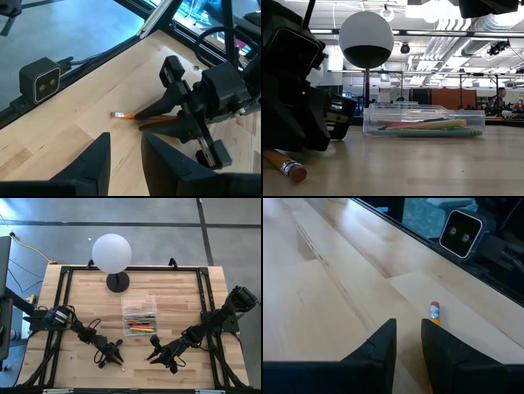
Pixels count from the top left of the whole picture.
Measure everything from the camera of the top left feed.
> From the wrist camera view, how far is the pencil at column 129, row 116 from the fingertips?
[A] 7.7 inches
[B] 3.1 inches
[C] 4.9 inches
[A] 7.7 inches
